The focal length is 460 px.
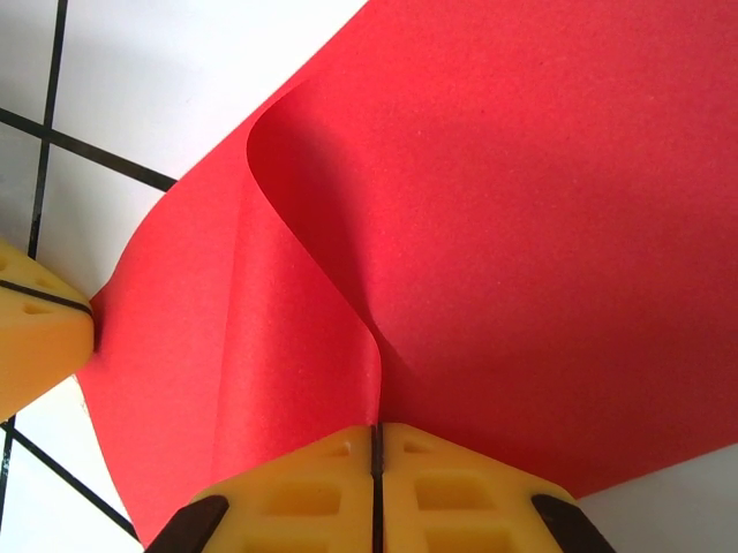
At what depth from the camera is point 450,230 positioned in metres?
0.083

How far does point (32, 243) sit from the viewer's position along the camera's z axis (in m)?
0.137

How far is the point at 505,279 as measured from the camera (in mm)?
79

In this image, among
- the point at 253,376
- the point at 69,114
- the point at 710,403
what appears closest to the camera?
the point at 710,403

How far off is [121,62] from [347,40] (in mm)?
64

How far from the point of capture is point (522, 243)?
78mm

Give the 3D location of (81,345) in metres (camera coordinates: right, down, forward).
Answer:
(-0.078, 0.017, 0.123)

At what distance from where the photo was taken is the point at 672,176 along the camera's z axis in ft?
0.225

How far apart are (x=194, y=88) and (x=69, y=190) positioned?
0.173ft

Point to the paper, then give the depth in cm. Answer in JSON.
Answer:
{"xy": [519, 230], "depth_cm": 7.8}

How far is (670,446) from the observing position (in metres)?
0.073

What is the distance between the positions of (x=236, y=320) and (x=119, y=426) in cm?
6.0

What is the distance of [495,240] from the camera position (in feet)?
0.261

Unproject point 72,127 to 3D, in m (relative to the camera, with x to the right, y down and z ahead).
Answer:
(-0.082, -0.042, 0.124)

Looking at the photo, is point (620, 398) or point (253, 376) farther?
point (253, 376)

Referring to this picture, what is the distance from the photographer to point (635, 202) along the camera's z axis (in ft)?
0.232

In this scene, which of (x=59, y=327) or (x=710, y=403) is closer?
(x=710, y=403)
